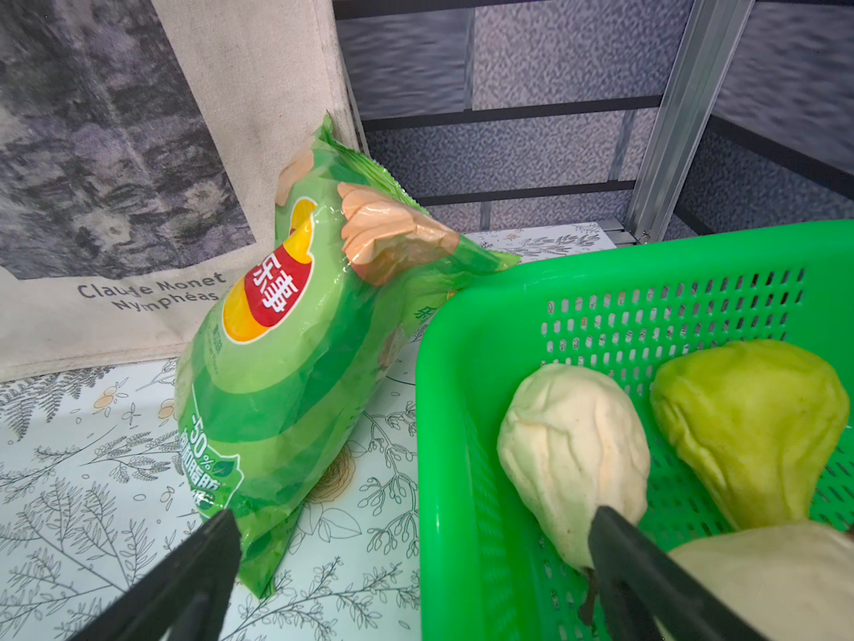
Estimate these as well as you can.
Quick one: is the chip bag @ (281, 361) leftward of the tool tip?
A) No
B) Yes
B) Yes

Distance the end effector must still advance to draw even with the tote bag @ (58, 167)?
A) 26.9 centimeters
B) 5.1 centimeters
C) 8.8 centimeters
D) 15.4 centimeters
D) 15.4 centimeters

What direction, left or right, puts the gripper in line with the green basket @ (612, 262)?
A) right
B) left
A) right

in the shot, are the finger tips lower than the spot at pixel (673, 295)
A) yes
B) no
A) yes

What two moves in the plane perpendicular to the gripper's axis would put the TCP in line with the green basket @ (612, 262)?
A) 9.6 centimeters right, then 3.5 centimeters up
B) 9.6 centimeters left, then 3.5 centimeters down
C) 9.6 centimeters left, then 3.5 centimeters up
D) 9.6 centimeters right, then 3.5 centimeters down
A) 9.6 centimeters right, then 3.5 centimeters up

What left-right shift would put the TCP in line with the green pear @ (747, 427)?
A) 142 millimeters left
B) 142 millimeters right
B) 142 millimeters right

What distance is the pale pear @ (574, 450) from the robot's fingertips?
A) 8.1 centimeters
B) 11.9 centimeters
A) 8.1 centimeters

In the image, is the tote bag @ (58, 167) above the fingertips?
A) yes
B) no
A) yes

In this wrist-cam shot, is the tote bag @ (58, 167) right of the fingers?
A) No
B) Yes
A) No

